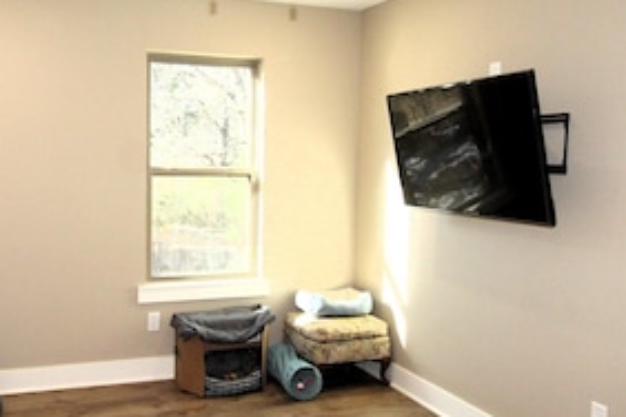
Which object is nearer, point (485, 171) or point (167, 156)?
point (485, 171)

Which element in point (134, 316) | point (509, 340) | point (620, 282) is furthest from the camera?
point (134, 316)

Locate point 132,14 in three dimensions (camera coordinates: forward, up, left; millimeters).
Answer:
(3890, 1245, 1176)

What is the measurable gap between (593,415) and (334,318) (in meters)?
1.70

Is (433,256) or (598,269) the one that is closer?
(598,269)

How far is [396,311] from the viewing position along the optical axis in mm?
4302

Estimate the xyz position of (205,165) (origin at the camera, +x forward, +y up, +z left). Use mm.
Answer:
(4261, 301, 768)

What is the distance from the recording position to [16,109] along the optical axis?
3624 mm

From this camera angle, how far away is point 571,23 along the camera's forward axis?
3.02 meters

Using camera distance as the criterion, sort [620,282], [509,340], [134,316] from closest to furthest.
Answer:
[620,282] < [509,340] < [134,316]

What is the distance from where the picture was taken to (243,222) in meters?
4.41

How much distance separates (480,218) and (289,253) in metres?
1.45

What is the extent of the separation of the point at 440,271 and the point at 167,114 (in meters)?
2.04

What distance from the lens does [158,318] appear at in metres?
4.08

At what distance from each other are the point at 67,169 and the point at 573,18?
114 inches

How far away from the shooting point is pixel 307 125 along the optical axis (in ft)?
14.6

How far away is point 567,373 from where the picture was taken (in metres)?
3.08

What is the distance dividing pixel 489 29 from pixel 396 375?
2.25 metres

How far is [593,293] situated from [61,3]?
3.32 m

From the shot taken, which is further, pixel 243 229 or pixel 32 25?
pixel 243 229

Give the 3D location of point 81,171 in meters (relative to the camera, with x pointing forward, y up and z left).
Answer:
(3.83, 0.24, 1.50)

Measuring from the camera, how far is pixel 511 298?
3372mm

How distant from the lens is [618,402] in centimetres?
284
